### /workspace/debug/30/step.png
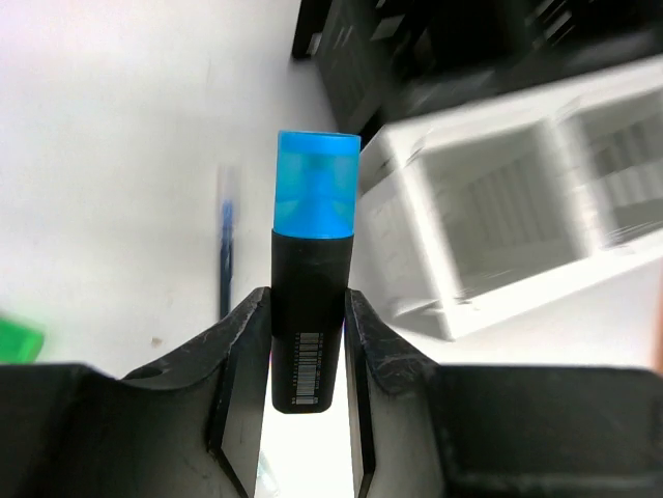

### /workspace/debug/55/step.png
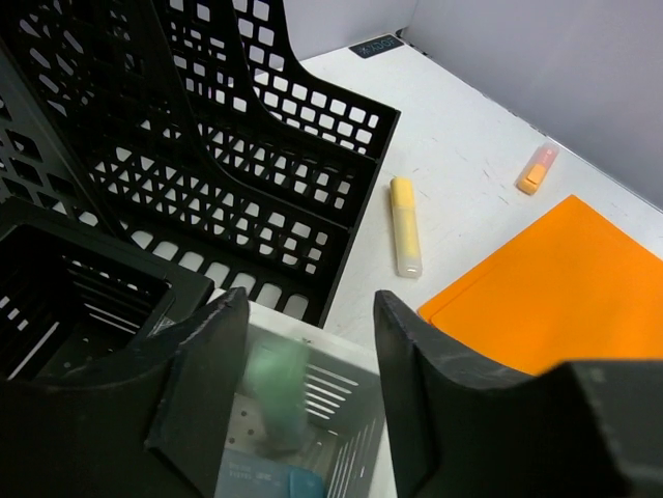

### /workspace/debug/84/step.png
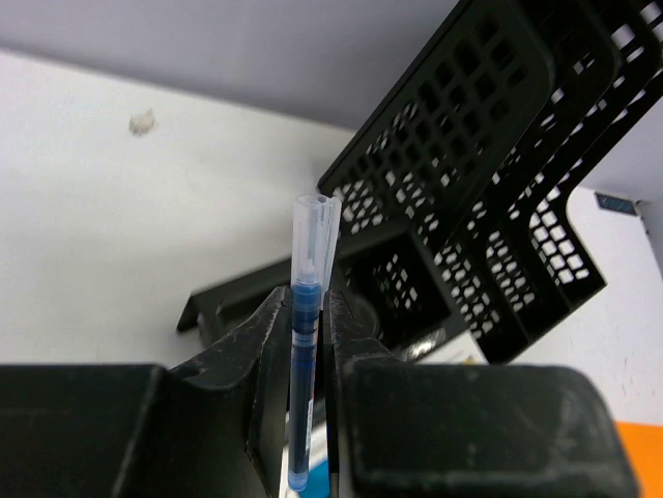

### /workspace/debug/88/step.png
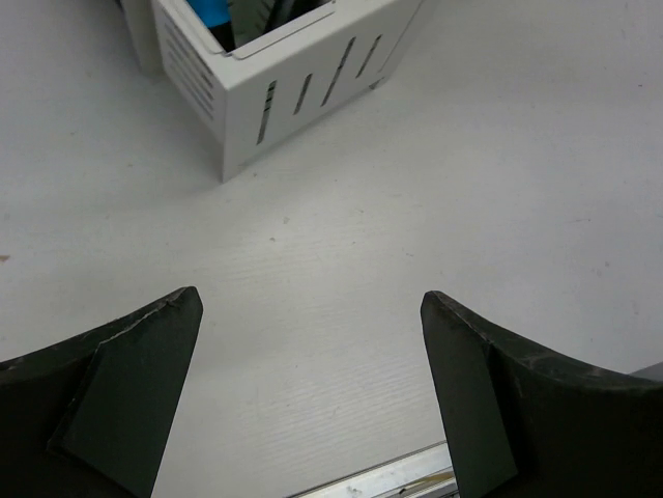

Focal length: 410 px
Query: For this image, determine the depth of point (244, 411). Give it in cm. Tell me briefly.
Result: It's 29.6 cm away.
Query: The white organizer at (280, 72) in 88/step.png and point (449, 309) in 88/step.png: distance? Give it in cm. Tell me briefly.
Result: ~16.9 cm
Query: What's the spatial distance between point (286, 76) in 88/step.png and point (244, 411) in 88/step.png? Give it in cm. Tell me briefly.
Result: Approximately 22.9 cm.
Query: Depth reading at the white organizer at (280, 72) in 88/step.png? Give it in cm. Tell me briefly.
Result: Estimated at 22.6 cm.
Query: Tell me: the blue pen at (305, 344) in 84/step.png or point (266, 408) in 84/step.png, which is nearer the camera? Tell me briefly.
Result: I'd say point (266, 408) in 84/step.png.
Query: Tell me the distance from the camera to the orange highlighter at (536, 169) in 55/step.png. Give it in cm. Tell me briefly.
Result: 51.2 cm, roughly.
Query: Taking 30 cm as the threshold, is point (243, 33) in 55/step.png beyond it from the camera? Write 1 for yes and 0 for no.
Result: 1
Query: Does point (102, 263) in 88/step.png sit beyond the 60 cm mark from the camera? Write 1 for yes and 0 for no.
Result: 0
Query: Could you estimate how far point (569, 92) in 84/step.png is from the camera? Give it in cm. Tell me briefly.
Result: Estimated at 30.1 cm.
